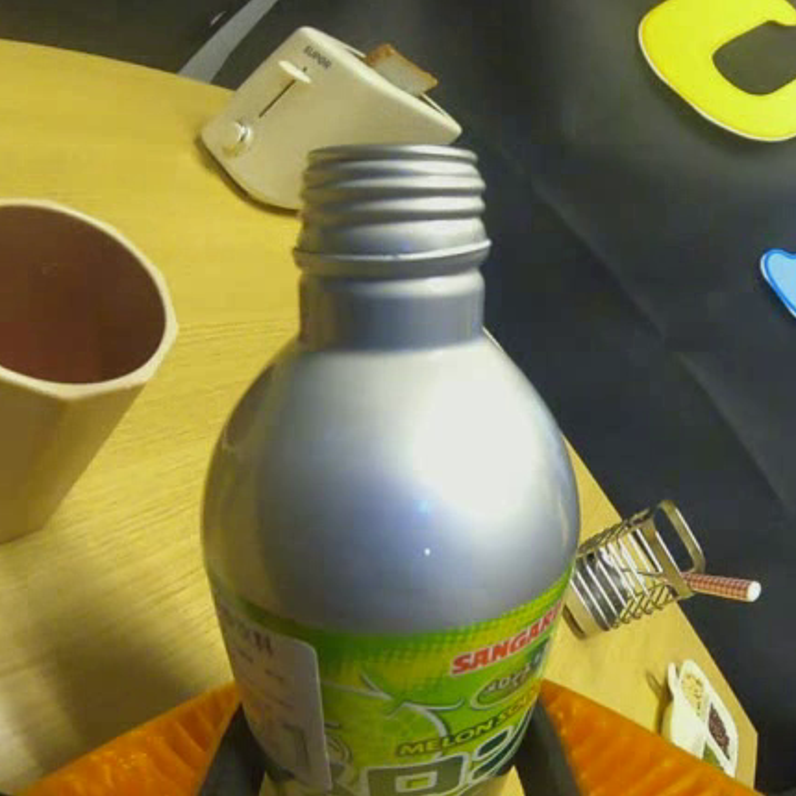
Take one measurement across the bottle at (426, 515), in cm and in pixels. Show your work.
Actual size: about 5.8 cm
Endpoints: (213, 451), (575, 560)
Apparent size = sqrt((575 - 213)^2 + (560 - 451)^2) = 378 px
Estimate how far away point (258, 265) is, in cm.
44.8
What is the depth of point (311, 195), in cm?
7.9
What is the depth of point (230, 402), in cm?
33.9
